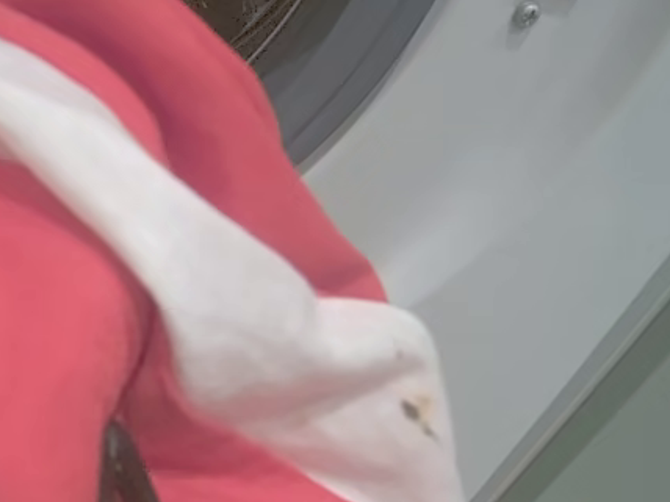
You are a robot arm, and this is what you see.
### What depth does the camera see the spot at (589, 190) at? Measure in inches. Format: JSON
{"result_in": 13.3}

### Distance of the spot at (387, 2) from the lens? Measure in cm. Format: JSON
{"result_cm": 29.3}

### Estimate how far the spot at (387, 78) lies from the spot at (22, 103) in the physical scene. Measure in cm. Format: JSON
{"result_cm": 23.3}

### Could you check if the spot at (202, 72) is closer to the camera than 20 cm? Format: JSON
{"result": true}

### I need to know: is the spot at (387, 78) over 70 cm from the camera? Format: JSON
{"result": false}

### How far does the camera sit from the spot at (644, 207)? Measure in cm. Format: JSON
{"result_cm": 35.0}

